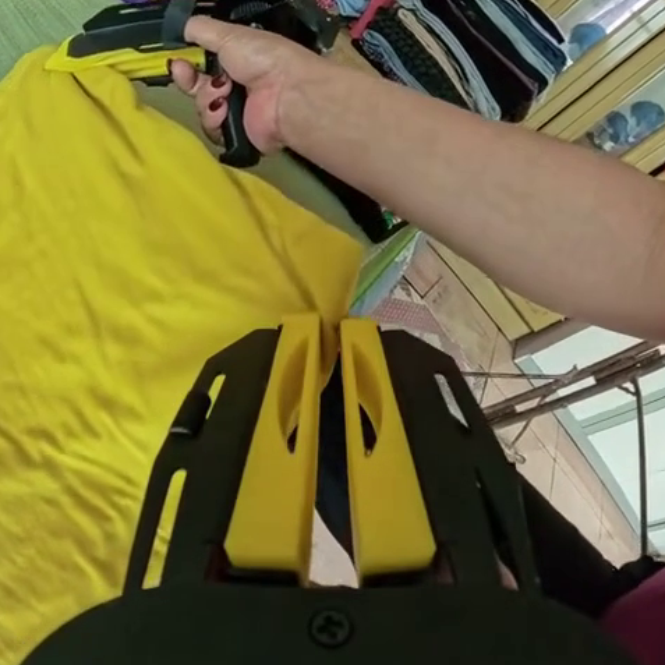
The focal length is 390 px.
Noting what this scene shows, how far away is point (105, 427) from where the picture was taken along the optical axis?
1.024ft

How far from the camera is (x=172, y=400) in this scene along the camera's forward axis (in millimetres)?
344

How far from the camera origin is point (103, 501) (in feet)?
0.923

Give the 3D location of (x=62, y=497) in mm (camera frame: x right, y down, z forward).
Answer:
(-229, 139, 269)

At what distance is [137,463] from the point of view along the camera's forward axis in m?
0.308

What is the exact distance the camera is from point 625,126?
4.617ft

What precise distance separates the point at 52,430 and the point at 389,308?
162.1 centimetres

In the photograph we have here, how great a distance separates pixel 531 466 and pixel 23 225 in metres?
2.464

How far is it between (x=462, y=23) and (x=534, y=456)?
2.222 meters

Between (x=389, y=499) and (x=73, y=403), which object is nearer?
(x=389, y=499)

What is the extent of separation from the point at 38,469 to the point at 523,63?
1538 millimetres

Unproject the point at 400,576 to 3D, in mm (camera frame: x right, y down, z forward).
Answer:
(12, 44, 62)

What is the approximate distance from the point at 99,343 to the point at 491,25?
1.419 m

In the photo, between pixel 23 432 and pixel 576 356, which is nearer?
pixel 23 432

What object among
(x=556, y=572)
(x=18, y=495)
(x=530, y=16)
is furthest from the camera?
(x=530, y=16)

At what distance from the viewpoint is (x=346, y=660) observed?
0.142 feet

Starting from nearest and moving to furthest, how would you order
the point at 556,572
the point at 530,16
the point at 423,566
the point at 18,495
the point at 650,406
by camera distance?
1. the point at 423,566
2. the point at 18,495
3. the point at 556,572
4. the point at 530,16
5. the point at 650,406

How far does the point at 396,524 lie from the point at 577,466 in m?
3.131

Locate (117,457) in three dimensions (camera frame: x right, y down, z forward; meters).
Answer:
(-0.188, 0.109, 0.304)

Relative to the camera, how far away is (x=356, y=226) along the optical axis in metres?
0.659

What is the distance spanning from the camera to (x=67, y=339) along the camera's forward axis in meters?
0.329

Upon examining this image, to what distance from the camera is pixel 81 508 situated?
10.66 inches

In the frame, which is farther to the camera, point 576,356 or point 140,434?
point 576,356
